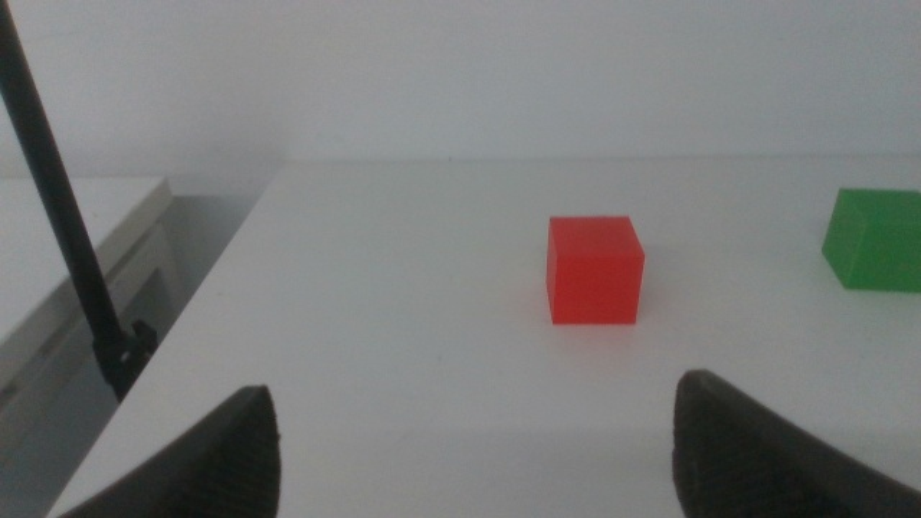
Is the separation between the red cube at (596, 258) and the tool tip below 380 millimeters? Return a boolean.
true
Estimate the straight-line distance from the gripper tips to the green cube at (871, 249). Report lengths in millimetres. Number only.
395
